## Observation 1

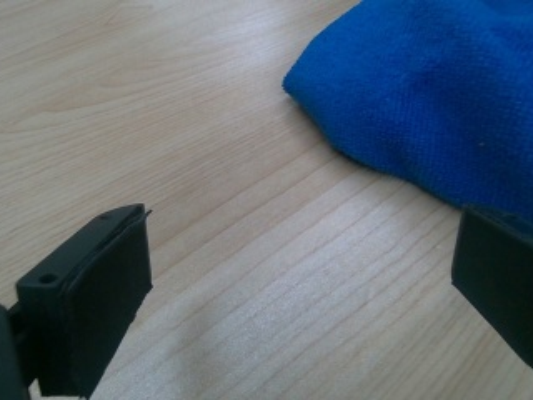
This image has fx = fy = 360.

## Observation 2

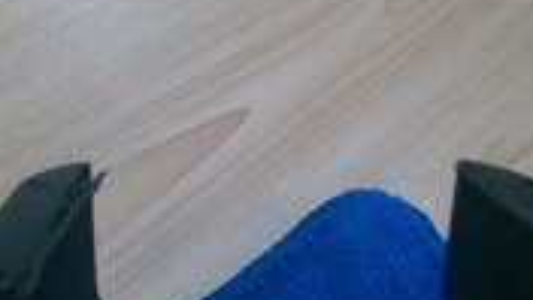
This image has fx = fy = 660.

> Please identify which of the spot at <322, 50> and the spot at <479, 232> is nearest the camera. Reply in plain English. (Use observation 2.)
In the depth comparison of the spot at <322, 50> and the spot at <479, 232>, the closer one is the spot at <479, 232>.
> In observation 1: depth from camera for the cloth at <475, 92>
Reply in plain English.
The cloth at <475, 92> appears at a camera distance of 12.5 cm.
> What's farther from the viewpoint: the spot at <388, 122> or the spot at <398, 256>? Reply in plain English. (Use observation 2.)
Out of the spot at <388, 122> and the spot at <398, 256>, the one further from the camera is the spot at <388, 122>.
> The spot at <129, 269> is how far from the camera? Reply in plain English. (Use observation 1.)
The camera sees the spot at <129, 269> at a depth of 8.0 cm.
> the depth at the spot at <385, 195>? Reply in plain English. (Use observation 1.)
From the lens, the spot at <385, 195> is about 15.2 cm away.
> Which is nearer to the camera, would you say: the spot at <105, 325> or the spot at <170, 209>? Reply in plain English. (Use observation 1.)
For the spot at <105, 325> versus the spot at <170, 209>, closer to the camera is the spot at <105, 325>.
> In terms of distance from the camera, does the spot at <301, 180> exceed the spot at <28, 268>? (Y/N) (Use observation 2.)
Y.
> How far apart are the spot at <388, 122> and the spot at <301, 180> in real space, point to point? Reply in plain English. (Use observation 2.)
The segment joining the spot at <388, 122> and the spot at <301, 180> has a length of 3.4 cm.
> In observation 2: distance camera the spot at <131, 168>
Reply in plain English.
The spot at <131, 168> sits 16.6 cm from the camera.
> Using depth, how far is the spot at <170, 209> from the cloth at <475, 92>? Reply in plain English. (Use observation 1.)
The distance from the spot at <170, 209> to the cloth at <475, 92> is 12.2 cm.
